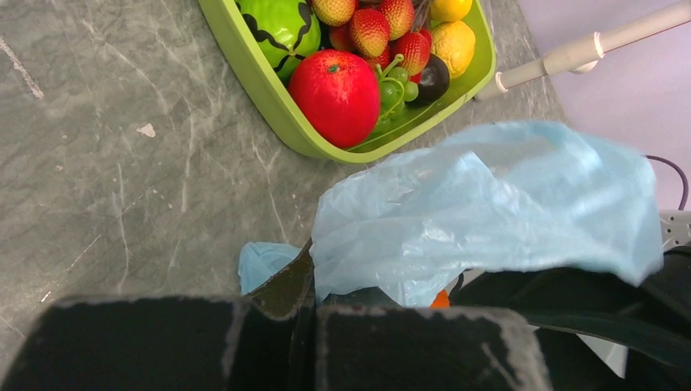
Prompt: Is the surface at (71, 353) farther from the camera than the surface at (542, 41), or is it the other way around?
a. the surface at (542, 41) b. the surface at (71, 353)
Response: a. the surface at (542, 41)

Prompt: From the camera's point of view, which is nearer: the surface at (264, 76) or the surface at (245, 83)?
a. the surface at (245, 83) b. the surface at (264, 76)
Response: b. the surface at (264, 76)

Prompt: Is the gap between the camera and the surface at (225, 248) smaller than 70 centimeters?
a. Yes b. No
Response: a. Yes

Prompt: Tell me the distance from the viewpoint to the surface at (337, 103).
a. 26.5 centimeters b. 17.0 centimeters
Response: a. 26.5 centimeters

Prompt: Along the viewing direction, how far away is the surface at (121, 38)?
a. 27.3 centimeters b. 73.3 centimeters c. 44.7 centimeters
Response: a. 27.3 centimeters

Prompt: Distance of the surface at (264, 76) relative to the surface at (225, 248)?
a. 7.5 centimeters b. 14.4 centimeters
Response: b. 14.4 centimeters

